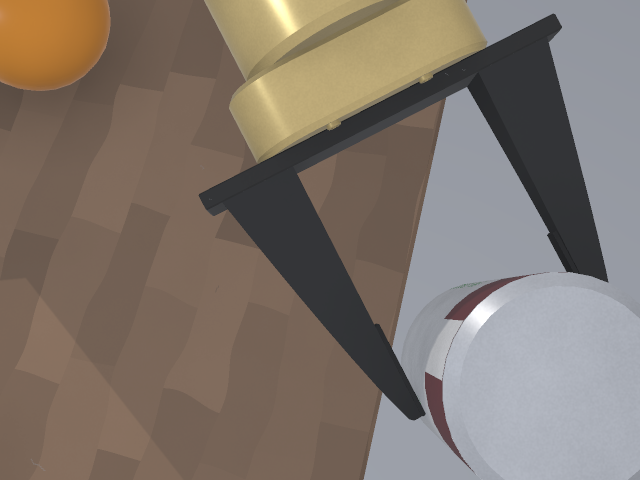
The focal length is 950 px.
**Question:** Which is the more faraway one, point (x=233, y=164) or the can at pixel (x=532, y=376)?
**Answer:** point (x=233, y=164)

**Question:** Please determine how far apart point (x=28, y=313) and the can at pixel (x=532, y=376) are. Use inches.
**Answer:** 10.0

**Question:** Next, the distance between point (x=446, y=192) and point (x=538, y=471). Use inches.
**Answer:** 41.2

